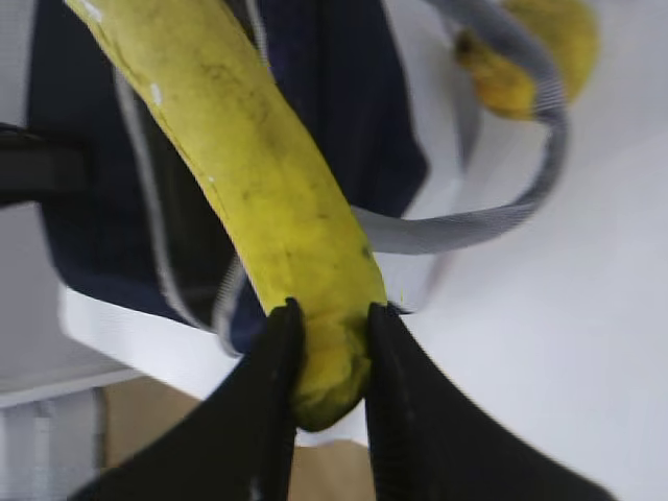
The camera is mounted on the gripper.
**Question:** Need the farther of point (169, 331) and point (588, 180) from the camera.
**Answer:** point (169, 331)

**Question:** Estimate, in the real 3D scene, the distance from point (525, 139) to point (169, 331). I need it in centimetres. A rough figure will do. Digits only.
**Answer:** 42

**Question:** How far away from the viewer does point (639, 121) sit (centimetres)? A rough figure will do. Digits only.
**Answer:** 29

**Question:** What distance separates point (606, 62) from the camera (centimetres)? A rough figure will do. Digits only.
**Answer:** 30

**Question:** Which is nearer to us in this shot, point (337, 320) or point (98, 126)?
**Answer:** point (337, 320)

